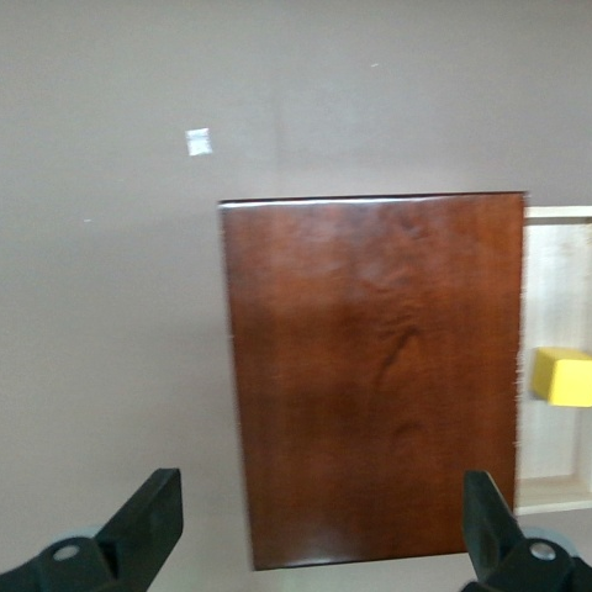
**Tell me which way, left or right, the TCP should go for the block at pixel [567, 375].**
right

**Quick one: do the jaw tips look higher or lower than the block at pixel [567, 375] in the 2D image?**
lower

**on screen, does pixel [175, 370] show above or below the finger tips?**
above

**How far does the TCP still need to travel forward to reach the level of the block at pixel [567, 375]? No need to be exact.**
310 millimetres

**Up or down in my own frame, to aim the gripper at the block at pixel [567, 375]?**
down

